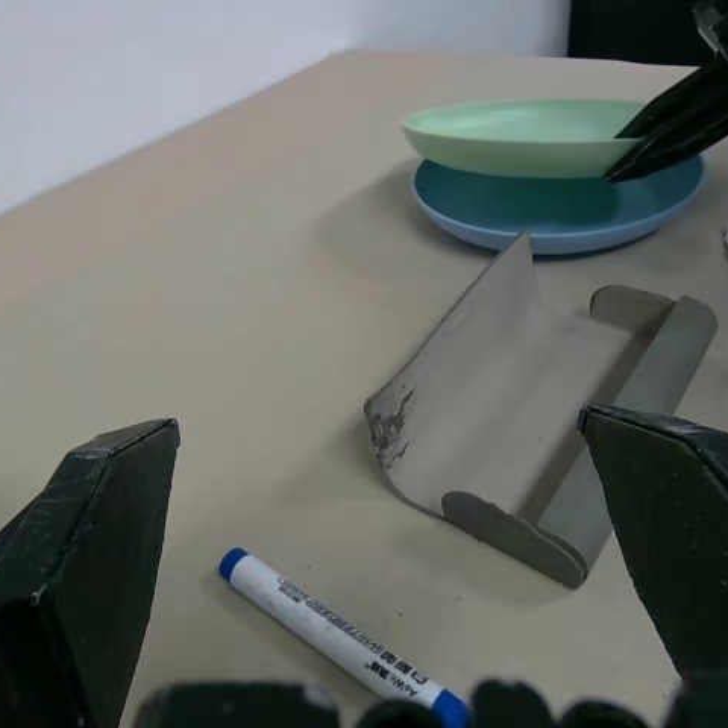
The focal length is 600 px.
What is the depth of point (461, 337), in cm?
27.0
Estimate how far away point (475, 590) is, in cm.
21.0
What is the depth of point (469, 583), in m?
0.212
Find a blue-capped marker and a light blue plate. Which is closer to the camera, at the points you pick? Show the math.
Blue-capped marker: pixel (375, 666), depth ≈ 18.1 cm
Light blue plate: pixel (658, 197), depth ≈ 36.6 cm
Compare the depths: 18.1 < 36.6
Answer: blue-capped marker
